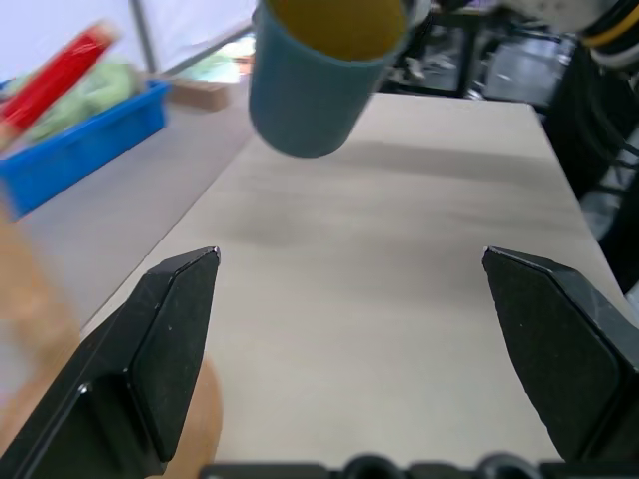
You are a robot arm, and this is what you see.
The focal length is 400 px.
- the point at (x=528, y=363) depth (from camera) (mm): 81
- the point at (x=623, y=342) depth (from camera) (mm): 61
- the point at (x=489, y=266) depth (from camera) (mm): 99
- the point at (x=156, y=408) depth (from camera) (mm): 64
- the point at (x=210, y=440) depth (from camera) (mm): 211
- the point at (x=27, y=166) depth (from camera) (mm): 391
